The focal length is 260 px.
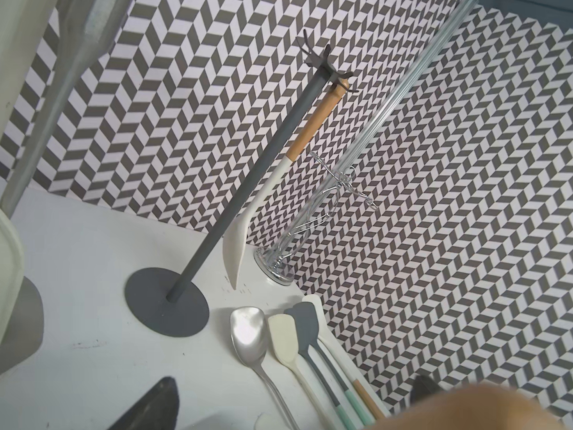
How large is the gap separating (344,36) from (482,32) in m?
0.459

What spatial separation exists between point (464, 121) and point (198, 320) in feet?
2.739

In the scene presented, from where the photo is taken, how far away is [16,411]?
8.49 inches

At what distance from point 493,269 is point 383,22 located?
631 mm

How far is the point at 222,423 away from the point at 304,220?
672mm

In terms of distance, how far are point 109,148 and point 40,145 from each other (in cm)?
35.6

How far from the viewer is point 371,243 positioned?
827 mm

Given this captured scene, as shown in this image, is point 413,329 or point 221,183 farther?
point 413,329

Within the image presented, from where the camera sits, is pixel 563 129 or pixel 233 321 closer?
pixel 233 321

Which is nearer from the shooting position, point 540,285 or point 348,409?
point 348,409

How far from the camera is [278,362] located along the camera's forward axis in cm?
48.9

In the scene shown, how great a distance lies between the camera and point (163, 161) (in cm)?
53.3

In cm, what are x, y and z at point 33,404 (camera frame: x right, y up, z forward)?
(-23.2, -16.2, 22.6)

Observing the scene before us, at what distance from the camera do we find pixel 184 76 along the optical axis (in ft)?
1.552

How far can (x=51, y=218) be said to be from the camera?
16.08 inches

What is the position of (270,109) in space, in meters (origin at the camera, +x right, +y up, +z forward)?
(-0.034, 0.226, 0.622)

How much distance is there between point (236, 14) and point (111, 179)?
35.4 cm

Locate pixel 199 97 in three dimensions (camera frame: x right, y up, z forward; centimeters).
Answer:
(-16.3, 20.5, 50.8)

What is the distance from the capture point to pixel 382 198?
0.839m

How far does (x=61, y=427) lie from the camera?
225mm

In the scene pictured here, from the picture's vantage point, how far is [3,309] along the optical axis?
0.159 meters

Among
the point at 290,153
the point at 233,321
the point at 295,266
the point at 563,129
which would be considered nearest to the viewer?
the point at 290,153

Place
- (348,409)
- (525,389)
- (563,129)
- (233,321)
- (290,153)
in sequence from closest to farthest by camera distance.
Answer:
1. (290,153)
2. (233,321)
3. (348,409)
4. (525,389)
5. (563,129)
